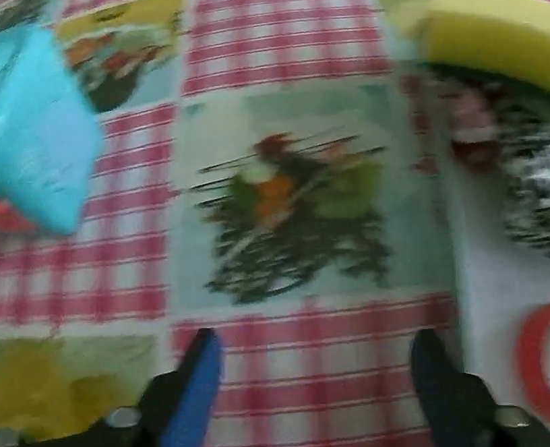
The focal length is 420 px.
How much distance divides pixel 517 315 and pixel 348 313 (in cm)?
7.4

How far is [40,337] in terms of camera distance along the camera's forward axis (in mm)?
174

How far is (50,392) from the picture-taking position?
6.38 inches

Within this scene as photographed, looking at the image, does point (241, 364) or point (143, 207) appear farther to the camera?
point (143, 207)

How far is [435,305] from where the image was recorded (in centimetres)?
16.1

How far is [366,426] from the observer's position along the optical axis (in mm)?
145

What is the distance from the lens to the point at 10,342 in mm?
175

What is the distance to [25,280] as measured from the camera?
18.9 centimetres

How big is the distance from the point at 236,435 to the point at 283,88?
0.566 feet

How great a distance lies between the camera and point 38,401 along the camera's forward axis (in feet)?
0.53

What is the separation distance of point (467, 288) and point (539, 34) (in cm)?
10.6

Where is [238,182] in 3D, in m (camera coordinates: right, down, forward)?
(-0.018, -0.019, 0.195)

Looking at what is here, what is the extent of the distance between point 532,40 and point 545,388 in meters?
0.13

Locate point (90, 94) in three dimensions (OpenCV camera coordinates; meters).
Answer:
(-0.119, -0.082, 0.238)

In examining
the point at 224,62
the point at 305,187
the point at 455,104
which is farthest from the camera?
the point at 224,62

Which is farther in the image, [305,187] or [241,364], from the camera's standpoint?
[305,187]

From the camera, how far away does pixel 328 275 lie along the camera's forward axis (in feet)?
0.56

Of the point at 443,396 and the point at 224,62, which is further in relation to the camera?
the point at 224,62

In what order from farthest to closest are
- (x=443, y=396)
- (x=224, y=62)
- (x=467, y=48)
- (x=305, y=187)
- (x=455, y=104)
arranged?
(x=224, y=62) → (x=305, y=187) → (x=455, y=104) → (x=467, y=48) → (x=443, y=396)

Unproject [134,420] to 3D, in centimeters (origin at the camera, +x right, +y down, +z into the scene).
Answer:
(-3.1, 4.2, 7.8)

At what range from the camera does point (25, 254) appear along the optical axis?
19.5 centimetres

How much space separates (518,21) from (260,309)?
0.15 m
